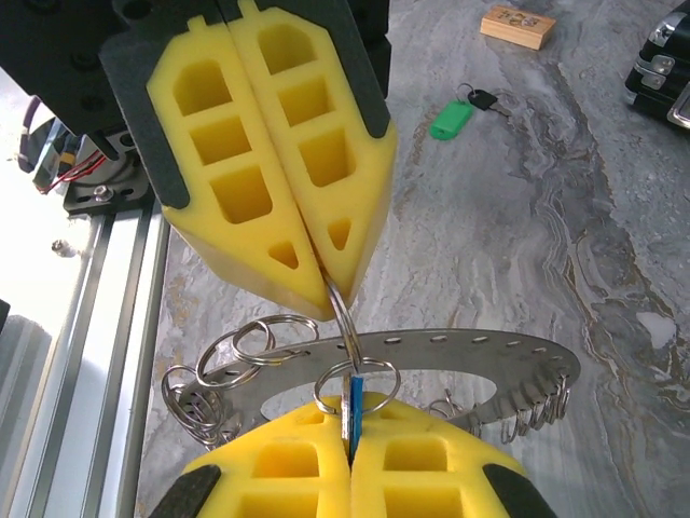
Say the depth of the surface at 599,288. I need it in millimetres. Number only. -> 248
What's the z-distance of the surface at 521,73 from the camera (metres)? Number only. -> 0.36
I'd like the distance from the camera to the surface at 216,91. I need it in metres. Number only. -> 0.09
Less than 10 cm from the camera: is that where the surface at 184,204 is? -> yes
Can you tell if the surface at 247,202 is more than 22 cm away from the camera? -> no
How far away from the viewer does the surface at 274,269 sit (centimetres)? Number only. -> 8
